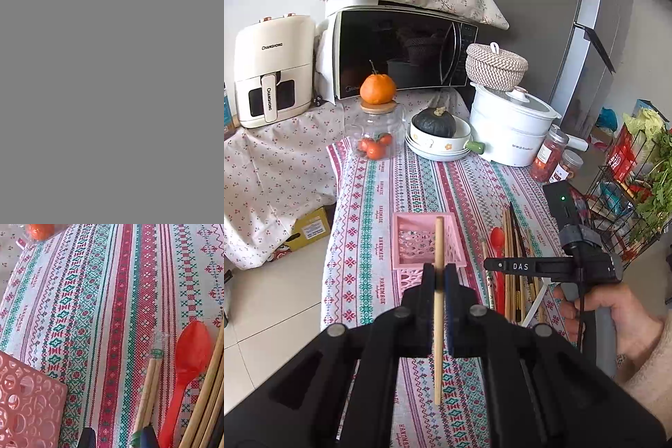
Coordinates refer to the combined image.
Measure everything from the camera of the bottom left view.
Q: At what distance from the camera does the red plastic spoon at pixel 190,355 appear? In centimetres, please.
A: roughly 15.8 centimetres
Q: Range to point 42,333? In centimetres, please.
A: roughly 24.2 centimetres
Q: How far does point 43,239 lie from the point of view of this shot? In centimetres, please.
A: roughly 35.3 centimetres
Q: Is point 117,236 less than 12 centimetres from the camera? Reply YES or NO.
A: NO
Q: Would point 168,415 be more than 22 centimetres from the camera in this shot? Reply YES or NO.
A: NO
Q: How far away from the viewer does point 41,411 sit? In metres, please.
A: roughly 0.162 metres
